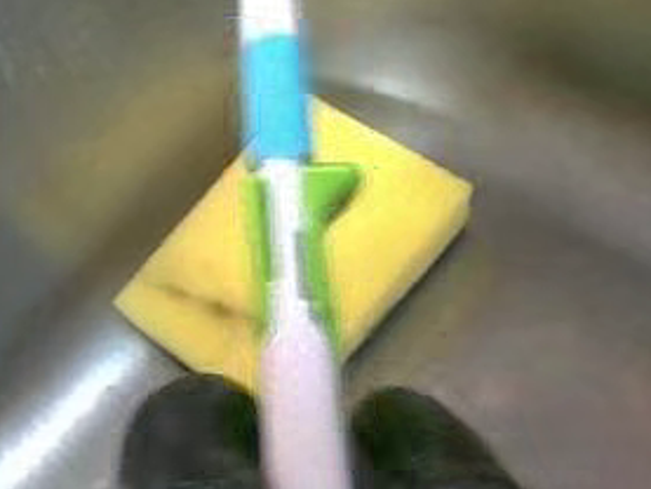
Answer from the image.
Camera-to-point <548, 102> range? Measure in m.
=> 0.301 metres
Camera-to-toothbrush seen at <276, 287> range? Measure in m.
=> 0.098 metres
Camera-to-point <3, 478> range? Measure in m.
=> 0.268 metres
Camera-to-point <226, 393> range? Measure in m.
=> 0.091 metres
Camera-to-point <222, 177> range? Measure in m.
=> 0.291 metres
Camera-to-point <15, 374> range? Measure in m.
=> 0.267 metres
